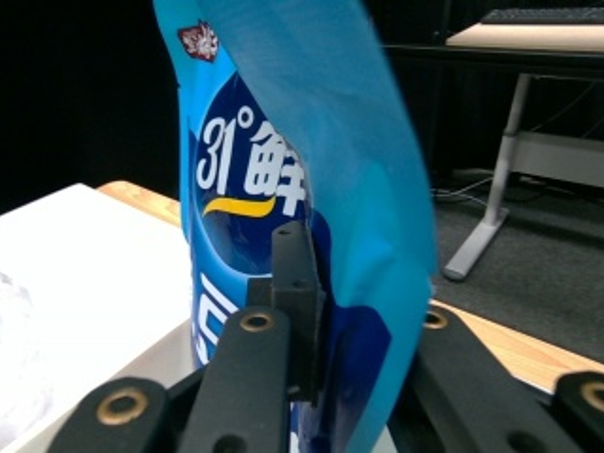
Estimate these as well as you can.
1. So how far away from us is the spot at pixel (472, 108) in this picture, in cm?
171.9 centimetres.
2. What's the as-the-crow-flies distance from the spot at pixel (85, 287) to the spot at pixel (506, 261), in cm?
140.5 centimetres.
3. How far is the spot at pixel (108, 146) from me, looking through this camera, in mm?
1349 millimetres.
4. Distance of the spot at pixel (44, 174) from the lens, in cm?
122.1 centimetres.
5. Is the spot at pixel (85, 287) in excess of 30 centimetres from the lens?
Yes.
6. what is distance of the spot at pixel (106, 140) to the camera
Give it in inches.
52.7 inches.
